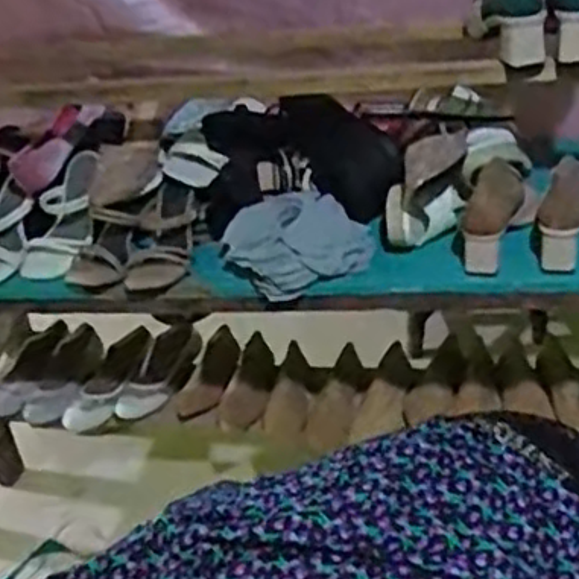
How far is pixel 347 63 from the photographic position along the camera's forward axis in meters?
1.371

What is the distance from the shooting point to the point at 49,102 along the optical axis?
1619mm

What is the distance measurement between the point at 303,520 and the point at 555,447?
0.304m

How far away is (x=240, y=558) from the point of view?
78.4 cm

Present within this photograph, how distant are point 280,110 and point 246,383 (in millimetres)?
522

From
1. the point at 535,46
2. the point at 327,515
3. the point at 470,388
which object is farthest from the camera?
the point at 470,388

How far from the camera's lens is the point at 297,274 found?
1.204 m

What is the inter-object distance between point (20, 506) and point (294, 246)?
975mm

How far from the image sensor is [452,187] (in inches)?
48.40

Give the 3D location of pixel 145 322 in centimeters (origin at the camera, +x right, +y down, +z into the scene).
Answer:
(-28.9, 6.7, 175.9)

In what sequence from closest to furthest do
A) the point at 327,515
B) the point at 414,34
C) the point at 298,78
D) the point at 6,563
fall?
the point at 327,515, the point at 414,34, the point at 298,78, the point at 6,563

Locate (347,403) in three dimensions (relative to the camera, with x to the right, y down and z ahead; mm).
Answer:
(106, 208, 1580)

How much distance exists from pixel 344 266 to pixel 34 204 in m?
0.532

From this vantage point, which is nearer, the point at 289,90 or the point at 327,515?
the point at 327,515

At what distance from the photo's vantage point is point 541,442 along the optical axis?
913 millimetres

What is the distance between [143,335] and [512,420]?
38.48 inches

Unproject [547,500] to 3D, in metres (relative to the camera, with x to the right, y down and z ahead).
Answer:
(0.249, 0.204, 0.823)

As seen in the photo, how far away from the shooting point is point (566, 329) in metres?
1.996

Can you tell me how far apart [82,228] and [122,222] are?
0.109m

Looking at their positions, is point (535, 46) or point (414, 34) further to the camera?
point (414, 34)

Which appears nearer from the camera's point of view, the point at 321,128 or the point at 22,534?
the point at 321,128

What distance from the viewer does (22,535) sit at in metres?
1.792

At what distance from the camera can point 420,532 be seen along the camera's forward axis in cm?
77.4
